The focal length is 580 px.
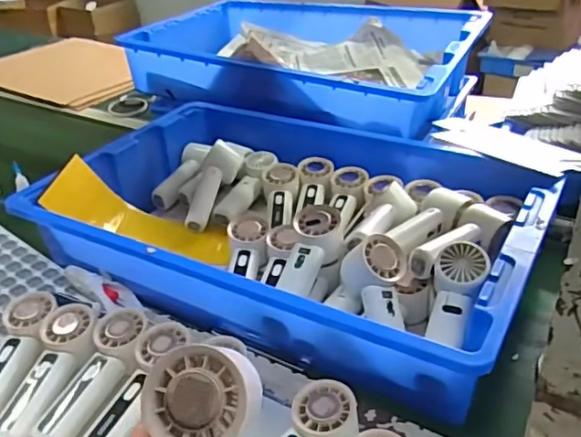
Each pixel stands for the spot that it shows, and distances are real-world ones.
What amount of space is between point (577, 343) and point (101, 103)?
131.3cm

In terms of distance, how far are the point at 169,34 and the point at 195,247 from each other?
2.189ft

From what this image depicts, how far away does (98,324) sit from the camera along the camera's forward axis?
63.1cm

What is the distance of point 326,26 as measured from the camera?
4.770 feet

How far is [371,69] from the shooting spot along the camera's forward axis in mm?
1300

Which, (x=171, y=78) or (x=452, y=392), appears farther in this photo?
(x=171, y=78)

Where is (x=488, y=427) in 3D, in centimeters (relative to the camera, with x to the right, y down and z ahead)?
(20.2, 21.3, 58.1)

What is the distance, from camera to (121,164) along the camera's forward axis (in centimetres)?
94.2

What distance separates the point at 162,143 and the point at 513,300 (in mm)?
678

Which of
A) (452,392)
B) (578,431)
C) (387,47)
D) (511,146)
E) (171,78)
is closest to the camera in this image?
(578,431)

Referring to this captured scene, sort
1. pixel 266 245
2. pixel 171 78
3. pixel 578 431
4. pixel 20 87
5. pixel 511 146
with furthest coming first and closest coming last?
pixel 20 87
pixel 171 78
pixel 511 146
pixel 266 245
pixel 578 431

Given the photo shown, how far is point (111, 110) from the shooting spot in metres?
1.423

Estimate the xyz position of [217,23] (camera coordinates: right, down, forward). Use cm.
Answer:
(-19.0, -51.0, 152.6)

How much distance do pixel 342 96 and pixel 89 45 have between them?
1.443 metres

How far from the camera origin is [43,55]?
205.0 cm

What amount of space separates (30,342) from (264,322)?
255 millimetres

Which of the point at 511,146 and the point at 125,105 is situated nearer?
the point at 511,146

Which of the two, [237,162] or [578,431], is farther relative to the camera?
[237,162]

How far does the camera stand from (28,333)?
2.098ft

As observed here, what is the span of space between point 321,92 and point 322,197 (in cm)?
22.1

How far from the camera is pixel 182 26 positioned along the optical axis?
4.520 ft

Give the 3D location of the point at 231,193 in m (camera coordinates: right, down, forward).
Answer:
(-0.094, -0.040, 0.926)

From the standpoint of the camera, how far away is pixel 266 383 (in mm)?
611
